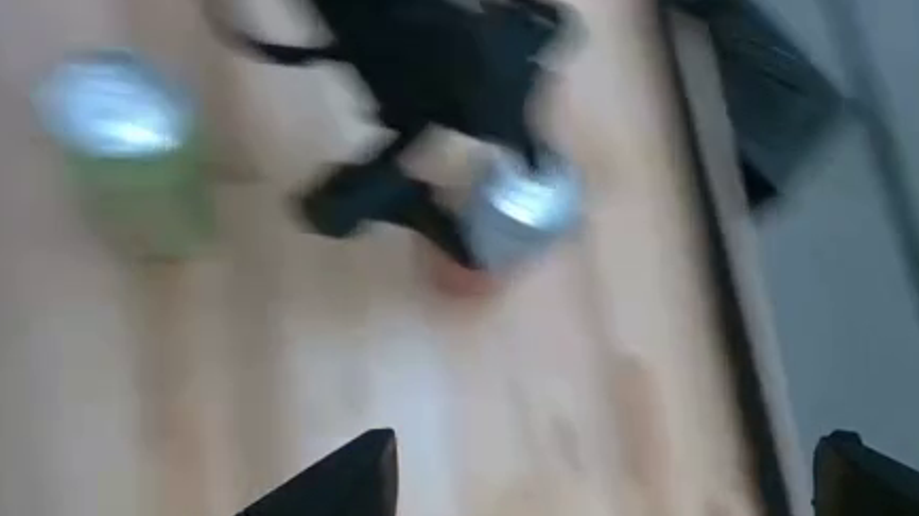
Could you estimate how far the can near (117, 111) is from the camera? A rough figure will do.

30 centimeters or so.

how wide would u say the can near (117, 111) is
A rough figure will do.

It's about 6 centimeters across.

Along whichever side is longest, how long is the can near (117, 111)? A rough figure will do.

Around 12 centimeters, longest side.

